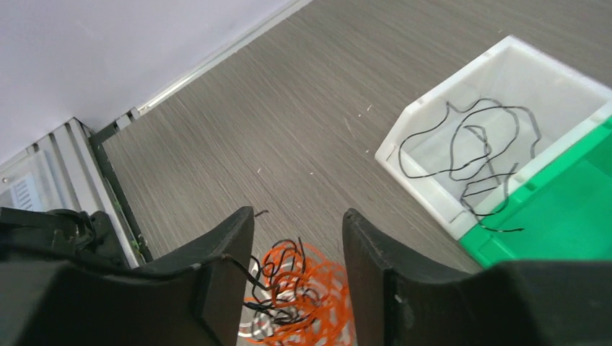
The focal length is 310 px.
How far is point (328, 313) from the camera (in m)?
0.309
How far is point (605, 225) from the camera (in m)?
0.293
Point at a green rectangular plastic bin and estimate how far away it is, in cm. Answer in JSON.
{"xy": [559, 205], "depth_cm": 30.9}
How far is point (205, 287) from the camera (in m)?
0.072
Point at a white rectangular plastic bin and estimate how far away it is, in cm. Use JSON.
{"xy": [555, 102], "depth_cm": 31.2}
